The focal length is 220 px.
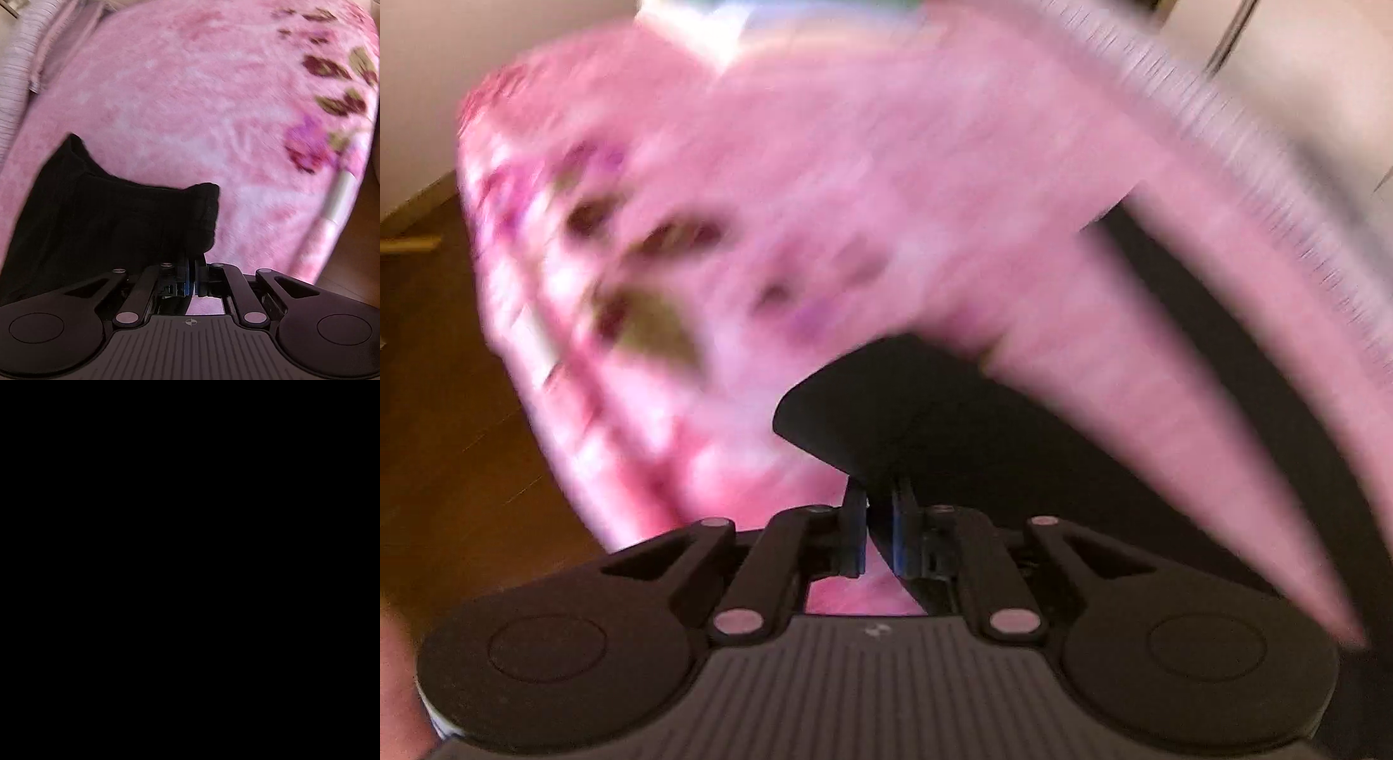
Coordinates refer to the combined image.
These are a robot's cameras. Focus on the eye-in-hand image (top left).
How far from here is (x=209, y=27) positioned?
311 mm

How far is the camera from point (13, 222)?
38.6 centimetres

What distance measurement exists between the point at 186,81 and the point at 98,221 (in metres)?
0.212

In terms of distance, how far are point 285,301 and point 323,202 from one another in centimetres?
13.2

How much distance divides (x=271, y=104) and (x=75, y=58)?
0.694 metres

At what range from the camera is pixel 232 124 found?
218 mm

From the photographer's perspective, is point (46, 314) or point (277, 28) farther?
point (277, 28)

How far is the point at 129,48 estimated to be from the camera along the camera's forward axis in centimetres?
41.1

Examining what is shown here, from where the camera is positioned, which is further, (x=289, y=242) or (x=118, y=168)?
(x=118, y=168)

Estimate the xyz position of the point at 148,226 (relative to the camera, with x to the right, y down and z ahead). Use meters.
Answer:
(-0.036, 0.031, 0.185)

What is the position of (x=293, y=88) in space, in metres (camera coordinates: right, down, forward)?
(0.112, -0.112, 0.200)

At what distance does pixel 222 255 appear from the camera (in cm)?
17.8

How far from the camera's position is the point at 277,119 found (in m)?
0.197

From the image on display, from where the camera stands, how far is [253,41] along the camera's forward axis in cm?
25.2

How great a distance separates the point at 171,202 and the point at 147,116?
0.514 feet

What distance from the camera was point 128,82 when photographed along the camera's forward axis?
0.346m

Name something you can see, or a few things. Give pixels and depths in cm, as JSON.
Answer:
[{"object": "black trousers", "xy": [109, 222], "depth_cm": 20.3}, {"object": "pink floral blanket", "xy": [191, 102], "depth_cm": 25.5}]

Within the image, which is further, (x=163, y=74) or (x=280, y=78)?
(x=163, y=74)
